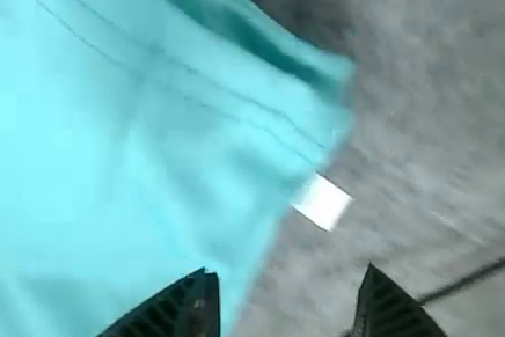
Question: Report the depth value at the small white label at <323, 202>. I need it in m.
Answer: 0.186 metres

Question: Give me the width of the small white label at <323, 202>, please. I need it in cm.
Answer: 1.7 centimetres

